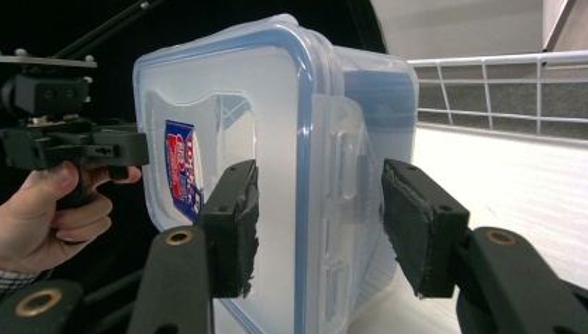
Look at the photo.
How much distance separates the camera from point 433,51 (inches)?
Close to 64.2 inches.

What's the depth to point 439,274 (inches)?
2.9 inches from the camera.

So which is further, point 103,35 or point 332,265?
Probably point 103,35.

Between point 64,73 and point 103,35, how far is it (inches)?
roughly 33.9 inches

